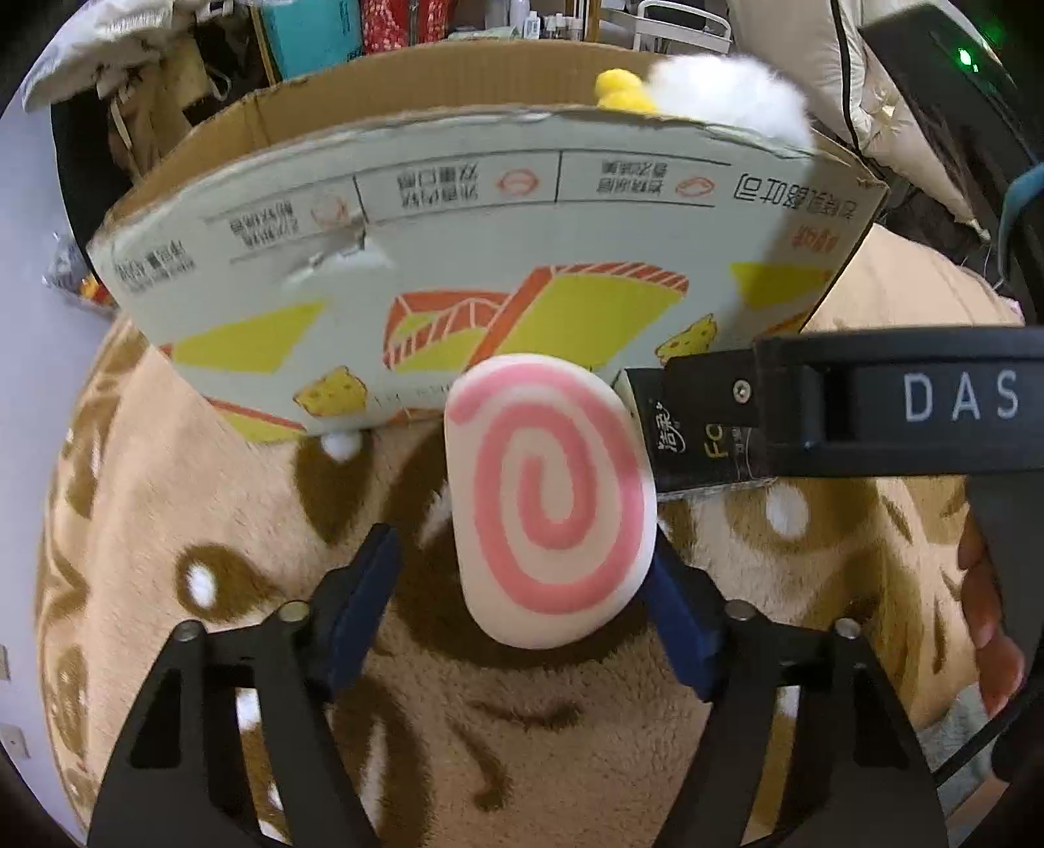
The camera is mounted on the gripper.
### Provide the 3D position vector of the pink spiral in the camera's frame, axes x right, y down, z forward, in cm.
(0.9, 2.0, 9.4)

